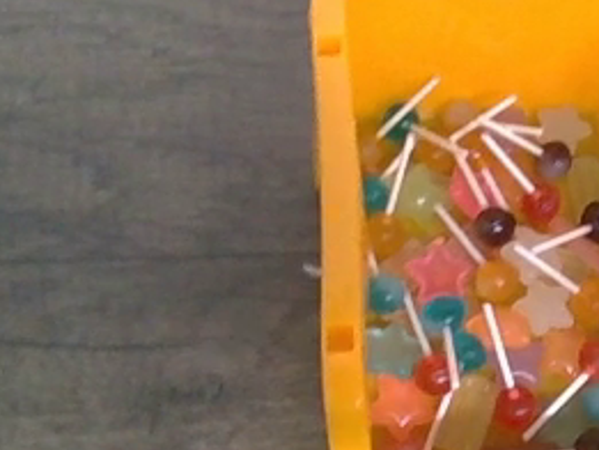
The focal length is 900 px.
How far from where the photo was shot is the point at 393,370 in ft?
0.960

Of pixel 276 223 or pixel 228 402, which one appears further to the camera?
pixel 276 223

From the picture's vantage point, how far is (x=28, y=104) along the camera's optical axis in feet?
1.163

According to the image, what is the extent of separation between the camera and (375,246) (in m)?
0.309

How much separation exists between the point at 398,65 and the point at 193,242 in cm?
9.5

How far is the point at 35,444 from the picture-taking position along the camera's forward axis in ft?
0.974

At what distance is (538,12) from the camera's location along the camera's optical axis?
0.295m

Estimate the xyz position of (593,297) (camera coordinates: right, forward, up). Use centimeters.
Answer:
(10.1, 29.8, -2.5)

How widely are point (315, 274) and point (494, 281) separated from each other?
6.3 centimetres

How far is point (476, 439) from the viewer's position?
283mm

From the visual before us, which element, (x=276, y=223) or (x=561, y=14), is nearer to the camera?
(x=561, y=14)

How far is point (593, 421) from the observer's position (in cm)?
28.2

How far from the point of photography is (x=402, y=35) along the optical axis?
306 mm

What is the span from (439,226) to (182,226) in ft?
0.298

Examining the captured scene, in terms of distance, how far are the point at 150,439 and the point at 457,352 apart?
102mm

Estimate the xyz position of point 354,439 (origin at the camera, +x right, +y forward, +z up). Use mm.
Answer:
(14, 226, -54)

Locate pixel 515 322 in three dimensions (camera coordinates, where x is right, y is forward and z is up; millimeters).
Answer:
(72, 292, -32)

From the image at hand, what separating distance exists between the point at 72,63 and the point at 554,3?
0.182 metres

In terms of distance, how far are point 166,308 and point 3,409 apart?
0.194 ft

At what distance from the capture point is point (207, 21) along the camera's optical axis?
1.216ft
